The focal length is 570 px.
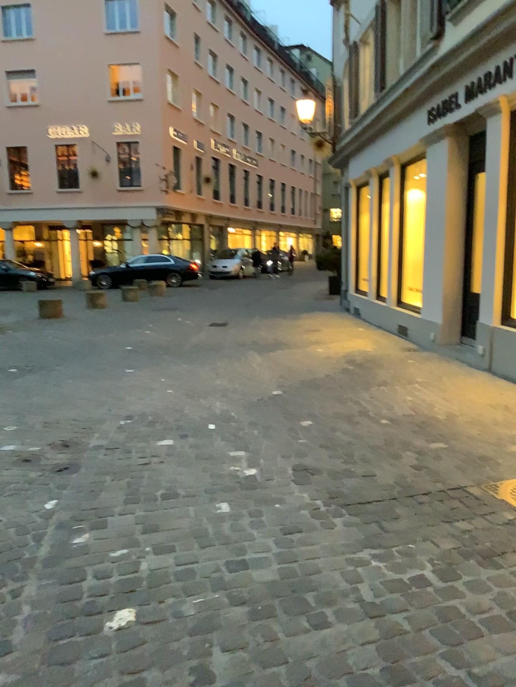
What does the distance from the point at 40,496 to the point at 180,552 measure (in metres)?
1.06

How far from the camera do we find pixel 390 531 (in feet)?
8.55

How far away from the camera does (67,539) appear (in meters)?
2.63

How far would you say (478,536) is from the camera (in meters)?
2.52

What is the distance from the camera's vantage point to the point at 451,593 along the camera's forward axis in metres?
2.12

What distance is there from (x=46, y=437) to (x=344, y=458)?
2.14 m

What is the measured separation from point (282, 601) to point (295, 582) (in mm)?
129

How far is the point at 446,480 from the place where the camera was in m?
3.14

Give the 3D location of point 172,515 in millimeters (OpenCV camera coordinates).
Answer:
(-424, 898, 2844)

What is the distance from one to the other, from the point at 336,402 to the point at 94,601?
2985 mm

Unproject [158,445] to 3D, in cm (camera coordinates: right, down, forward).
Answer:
(-67, 75, 390)

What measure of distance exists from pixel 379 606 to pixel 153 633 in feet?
2.65

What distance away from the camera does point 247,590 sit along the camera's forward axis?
2.19m

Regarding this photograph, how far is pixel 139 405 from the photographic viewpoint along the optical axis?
16.1ft

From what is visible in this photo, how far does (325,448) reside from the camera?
3.76 meters

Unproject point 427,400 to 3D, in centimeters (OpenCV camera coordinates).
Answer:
(142, 53, 475)

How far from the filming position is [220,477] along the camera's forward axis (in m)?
3.33
